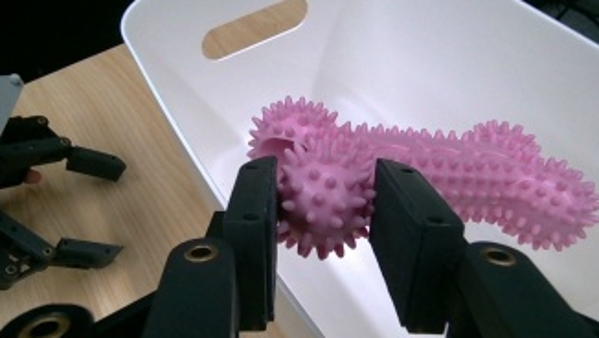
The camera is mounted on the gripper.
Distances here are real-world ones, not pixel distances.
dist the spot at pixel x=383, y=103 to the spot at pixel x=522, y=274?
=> 28 cm.
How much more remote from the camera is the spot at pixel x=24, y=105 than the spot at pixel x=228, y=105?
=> 7 cm.
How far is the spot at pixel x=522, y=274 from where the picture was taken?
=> 7 cm.
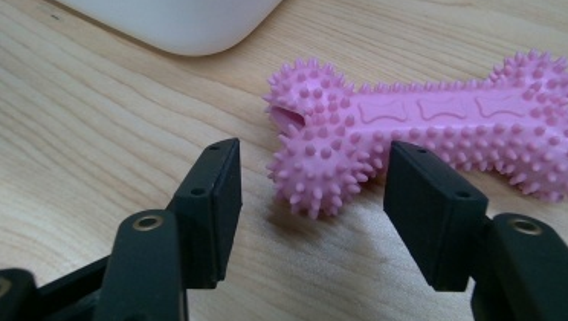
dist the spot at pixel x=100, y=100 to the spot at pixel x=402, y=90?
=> 13 cm.
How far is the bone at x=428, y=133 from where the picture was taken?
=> 9 cm.
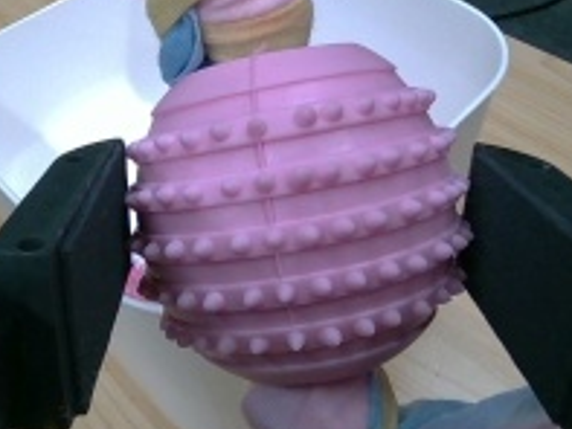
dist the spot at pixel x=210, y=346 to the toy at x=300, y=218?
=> 2 cm.
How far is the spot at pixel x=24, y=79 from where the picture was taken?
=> 37 cm.
